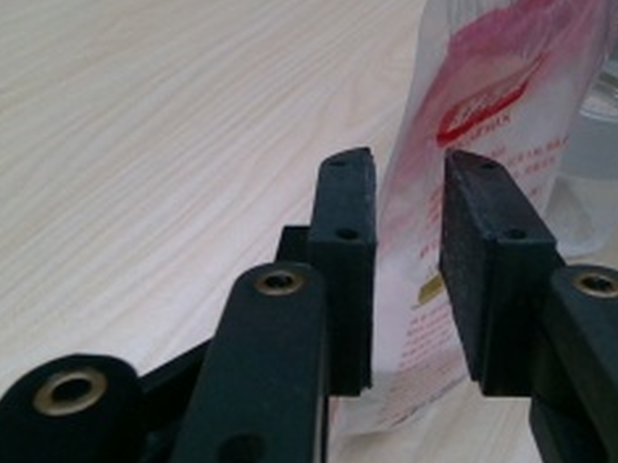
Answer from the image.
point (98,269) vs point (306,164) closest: point (98,269)
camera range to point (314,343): 6.5 centimeters
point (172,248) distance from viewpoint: 30.1 centimeters
